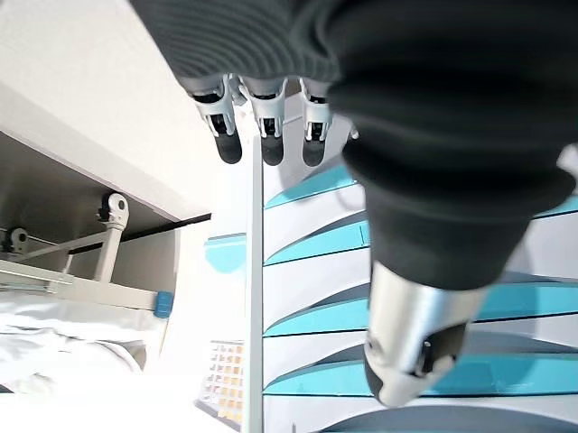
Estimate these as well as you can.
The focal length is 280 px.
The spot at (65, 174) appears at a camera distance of 43.7 in.
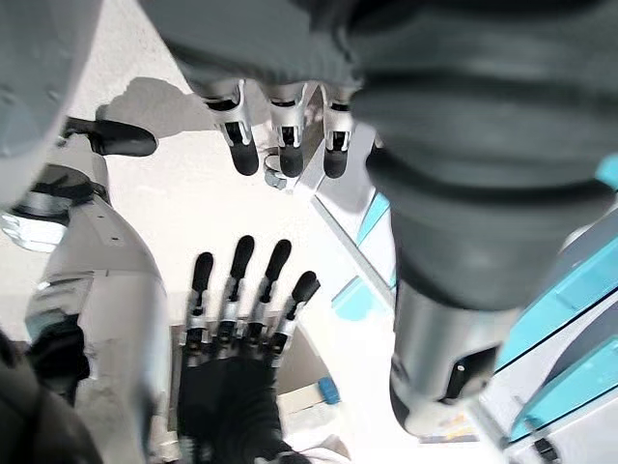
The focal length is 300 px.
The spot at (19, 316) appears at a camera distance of 34.0 in.
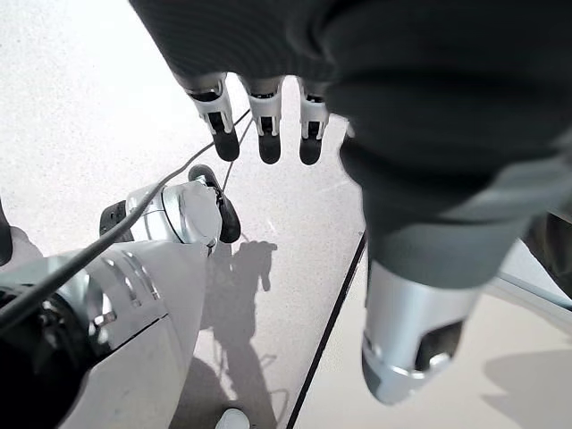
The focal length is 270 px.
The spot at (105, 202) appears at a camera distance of 24.5 in.
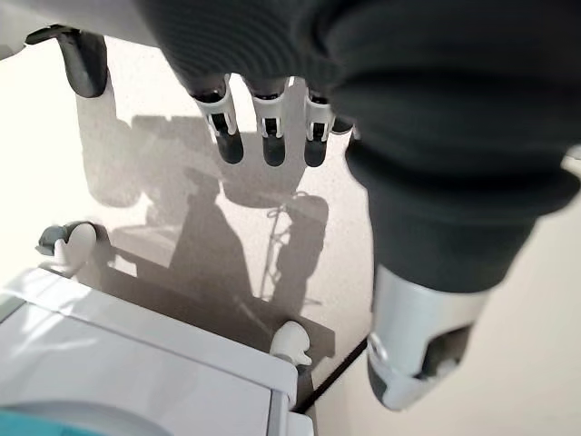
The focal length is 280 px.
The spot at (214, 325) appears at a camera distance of 30.5 in.
